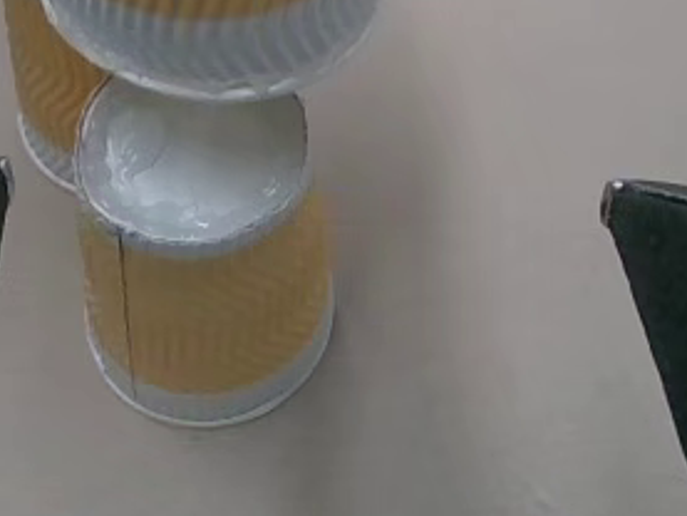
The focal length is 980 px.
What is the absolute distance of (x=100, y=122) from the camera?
0.20 metres

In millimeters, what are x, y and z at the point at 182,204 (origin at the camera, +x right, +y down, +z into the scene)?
(-32, -11, 194)

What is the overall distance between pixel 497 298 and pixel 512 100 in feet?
0.24

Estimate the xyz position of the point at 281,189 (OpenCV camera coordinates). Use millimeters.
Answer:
(-13, -14, 200)

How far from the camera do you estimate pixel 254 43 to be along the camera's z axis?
165 mm

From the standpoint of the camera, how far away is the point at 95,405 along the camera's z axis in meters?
0.26

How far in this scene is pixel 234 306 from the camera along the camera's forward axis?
0.22 metres

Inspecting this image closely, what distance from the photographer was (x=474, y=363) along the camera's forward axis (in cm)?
27.3

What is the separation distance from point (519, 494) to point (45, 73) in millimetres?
160

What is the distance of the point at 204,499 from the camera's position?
9.87 inches

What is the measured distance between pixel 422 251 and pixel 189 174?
0.11 m

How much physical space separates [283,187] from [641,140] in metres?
0.16

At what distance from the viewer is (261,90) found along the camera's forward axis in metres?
0.17

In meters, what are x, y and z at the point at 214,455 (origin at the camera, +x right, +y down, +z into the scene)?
(-0.033, 0.050, 0.256)

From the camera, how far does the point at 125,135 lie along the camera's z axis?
0.642 ft

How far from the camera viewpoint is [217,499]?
0.824 feet

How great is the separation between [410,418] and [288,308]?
0.174 feet
